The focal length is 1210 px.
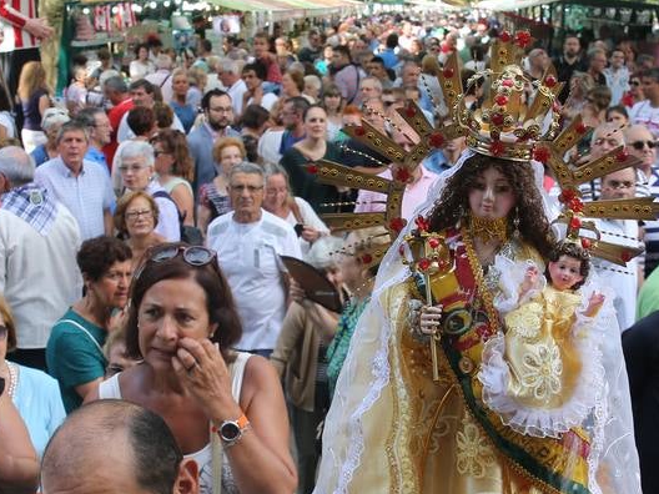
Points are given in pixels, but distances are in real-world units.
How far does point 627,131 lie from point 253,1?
20566mm

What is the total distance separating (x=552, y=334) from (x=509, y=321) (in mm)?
109

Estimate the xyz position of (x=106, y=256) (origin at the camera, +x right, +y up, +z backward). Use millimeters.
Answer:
(-930, -41, -5068)

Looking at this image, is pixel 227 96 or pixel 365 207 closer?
pixel 365 207

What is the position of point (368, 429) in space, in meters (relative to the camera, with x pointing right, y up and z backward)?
(0.09, -0.42, -2.75)

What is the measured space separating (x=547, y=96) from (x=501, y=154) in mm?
192

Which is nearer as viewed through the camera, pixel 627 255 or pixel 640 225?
pixel 627 255

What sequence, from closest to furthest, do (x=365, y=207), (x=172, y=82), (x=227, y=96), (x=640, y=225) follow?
(x=365, y=207)
(x=640, y=225)
(x=227, y=96)
(x=172, y=82)

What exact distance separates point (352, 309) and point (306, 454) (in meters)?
1.86

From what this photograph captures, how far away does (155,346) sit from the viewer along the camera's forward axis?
11.3ft

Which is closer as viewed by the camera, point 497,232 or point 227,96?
point 497,232

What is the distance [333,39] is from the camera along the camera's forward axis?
27103 mm

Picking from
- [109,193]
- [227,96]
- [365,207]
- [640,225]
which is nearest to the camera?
[365,207]

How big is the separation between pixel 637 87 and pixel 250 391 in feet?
32.9

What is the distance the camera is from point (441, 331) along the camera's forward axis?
2832 millimetres

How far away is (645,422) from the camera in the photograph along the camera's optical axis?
4811 millimetres

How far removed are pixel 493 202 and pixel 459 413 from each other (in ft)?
1.73

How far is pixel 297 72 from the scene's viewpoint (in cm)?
1279

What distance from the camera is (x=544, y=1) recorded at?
28929mm

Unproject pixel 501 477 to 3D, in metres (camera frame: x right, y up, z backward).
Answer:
(0.40, -0.54, -2.81)

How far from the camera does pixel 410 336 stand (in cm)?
286

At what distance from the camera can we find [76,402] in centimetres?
520

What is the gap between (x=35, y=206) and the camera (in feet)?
21.7
